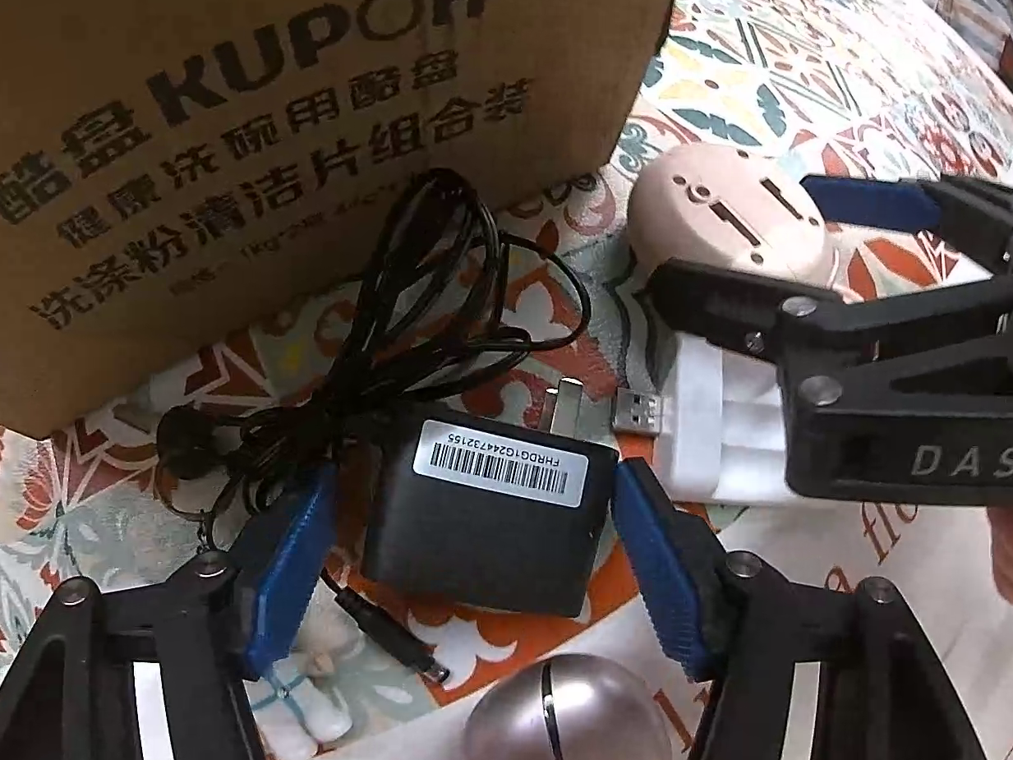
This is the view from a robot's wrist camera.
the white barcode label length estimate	3.6 centimeters.
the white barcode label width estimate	1.2 centimeters.
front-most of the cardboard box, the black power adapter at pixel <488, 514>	The cardboard box.
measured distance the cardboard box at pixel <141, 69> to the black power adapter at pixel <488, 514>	10.6 centimeters.
